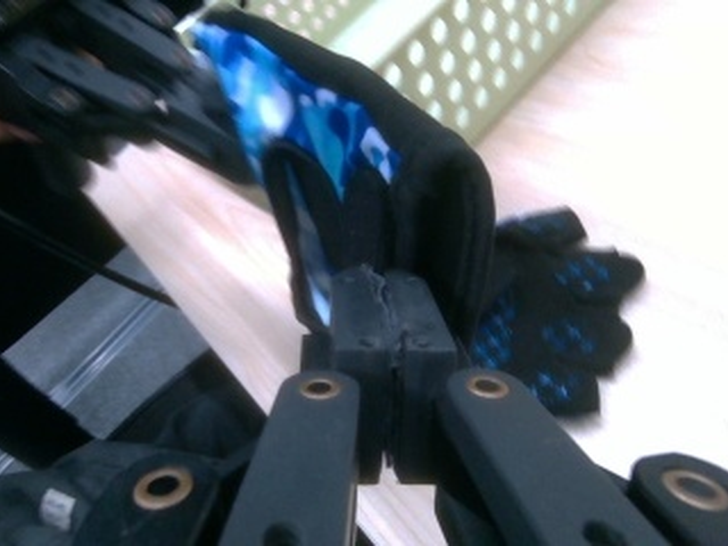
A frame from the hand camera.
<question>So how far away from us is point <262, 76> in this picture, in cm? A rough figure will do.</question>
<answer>Around 13cm</answer>
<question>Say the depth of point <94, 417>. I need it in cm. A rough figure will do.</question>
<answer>Around 122cm</answer>
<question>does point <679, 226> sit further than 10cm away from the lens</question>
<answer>Yep</answer>
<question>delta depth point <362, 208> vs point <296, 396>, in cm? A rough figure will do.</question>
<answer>Around 5cm</answer>
